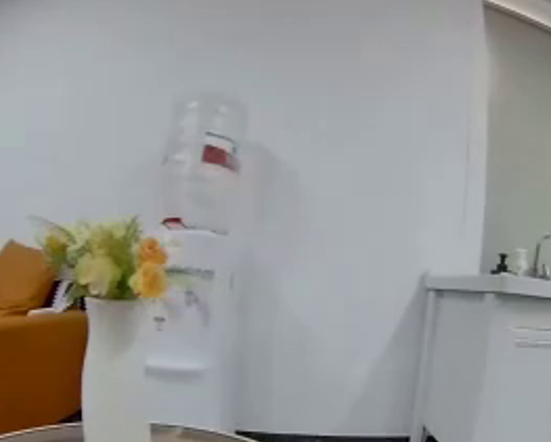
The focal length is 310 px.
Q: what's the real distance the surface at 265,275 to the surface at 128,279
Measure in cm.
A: That's roughly 88.6 cm.
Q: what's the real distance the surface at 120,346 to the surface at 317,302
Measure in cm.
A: That's roughly 91.6 cm.
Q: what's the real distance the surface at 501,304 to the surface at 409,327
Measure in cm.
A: That's roughly 52.5 cm.
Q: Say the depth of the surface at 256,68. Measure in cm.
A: I'd say 143.7 cm.
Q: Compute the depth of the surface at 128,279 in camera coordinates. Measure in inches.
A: Looks like 15.3 in.
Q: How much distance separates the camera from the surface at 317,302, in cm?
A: Its depth is about 121.0 cm.
